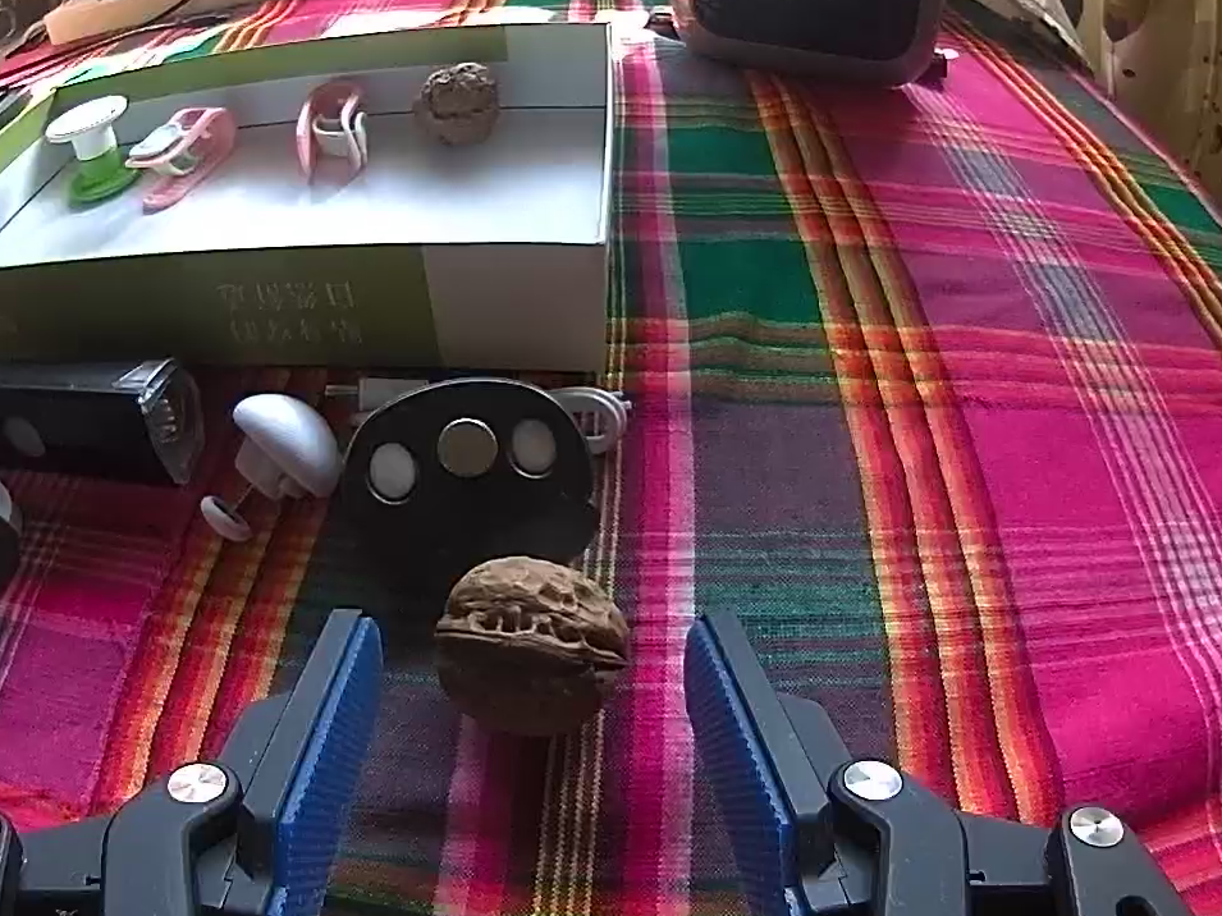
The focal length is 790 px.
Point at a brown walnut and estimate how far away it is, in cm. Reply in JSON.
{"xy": [534, 645], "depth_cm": 11.2}
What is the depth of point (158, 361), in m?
0.157
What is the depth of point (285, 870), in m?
0.069
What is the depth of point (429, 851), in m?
0.112
